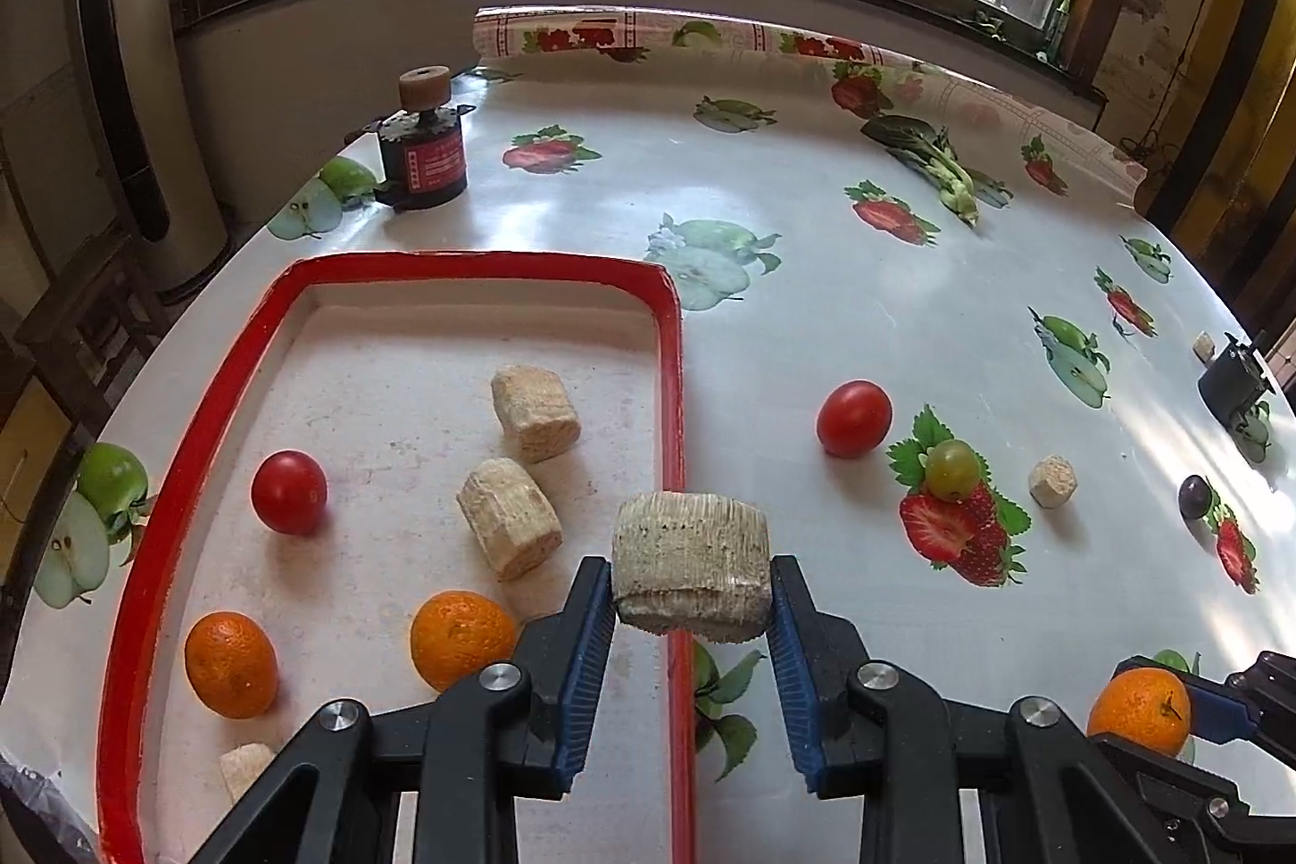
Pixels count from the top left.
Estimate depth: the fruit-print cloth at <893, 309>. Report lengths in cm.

It's about 30.8cm away.

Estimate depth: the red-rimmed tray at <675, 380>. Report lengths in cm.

It's about 21.6cm away.

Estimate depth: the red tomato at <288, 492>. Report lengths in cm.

It's about 16.0cm away.

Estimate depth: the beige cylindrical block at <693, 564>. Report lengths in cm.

It's about 10.6cm away.

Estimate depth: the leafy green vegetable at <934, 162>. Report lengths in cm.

It's about 44.2cm away.

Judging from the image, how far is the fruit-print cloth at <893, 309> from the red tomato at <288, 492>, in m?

~0.321m

